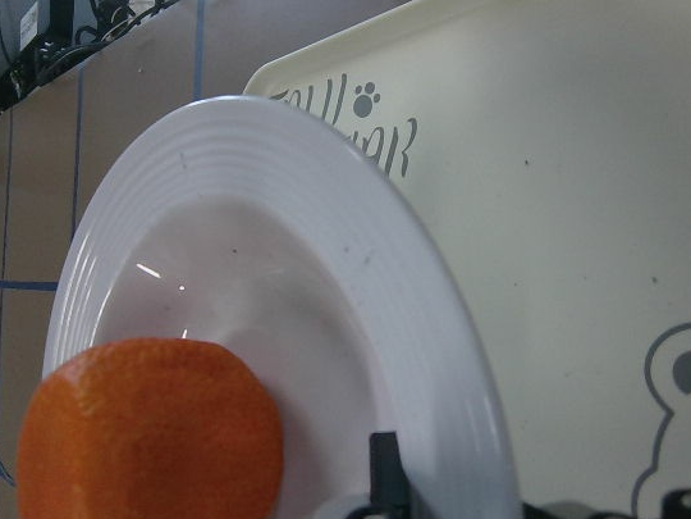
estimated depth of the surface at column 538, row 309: 246mm
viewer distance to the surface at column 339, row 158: 134mm
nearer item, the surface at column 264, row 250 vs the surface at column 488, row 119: the surface at column 264, row 250
